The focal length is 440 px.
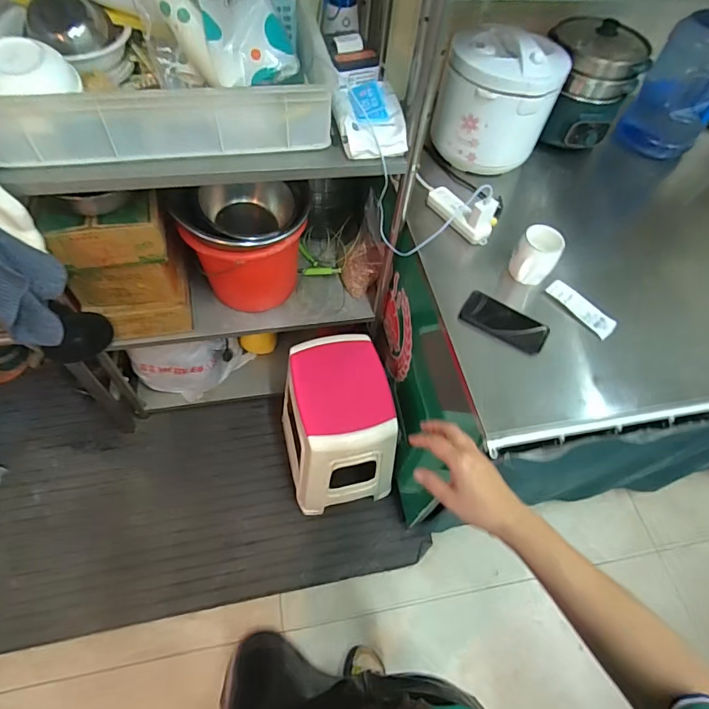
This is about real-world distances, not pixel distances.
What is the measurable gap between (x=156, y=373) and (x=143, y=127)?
83.8 centimetres

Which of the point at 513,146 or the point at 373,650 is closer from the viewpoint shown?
the point at 513,146

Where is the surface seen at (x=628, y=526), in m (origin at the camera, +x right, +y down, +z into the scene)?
(0.923, 0.577, 1.488)

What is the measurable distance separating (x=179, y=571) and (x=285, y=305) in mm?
888

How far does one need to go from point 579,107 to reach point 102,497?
1.804 m

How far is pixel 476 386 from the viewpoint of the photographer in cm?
92.4

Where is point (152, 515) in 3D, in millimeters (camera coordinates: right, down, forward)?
(-653, 520, 1431)

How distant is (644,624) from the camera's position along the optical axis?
1.213 feet

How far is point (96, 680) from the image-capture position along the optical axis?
1177 mm

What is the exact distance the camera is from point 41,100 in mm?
747

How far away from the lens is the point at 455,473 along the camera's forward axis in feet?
1.602

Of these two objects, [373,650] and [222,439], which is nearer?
[373,650]

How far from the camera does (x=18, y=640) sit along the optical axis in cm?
122.5

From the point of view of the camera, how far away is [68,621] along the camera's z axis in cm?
127.0

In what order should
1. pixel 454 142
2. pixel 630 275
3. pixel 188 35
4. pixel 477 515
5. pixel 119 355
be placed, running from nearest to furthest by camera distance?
1. pixel 477 515
2. pixel 188 35
3. pixel 454 142
4. pixel 119 355
5. pixel 630 275

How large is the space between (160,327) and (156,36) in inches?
25.32

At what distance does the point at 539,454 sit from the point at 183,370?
3.563 ft

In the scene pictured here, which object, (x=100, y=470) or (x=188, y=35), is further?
(x=100, y=470)

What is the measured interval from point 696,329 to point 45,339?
5.174 feet

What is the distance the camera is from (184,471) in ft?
4.900

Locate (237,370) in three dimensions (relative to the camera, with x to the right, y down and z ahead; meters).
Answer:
(-0.421, 0.057, 1.593)

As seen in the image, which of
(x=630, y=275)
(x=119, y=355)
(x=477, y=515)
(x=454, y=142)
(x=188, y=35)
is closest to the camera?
(x=477, y=515)

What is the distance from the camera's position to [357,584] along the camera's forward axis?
1325 mm
